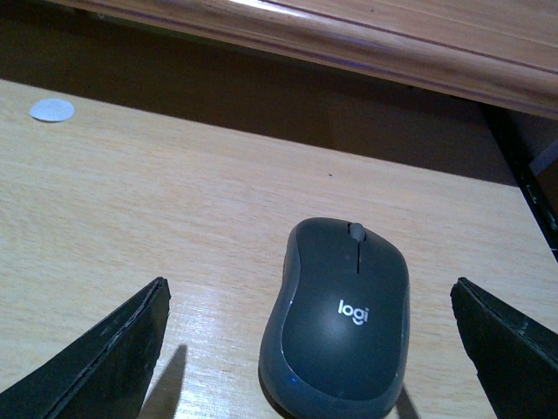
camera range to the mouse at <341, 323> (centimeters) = 12.3
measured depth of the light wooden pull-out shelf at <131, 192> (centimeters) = 18.8
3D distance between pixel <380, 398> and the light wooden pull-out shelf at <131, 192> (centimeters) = 15.4
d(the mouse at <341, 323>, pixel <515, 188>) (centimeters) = 20.4
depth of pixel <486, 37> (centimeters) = 21.6
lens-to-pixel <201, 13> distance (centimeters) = 18.2
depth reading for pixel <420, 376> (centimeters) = 14.8
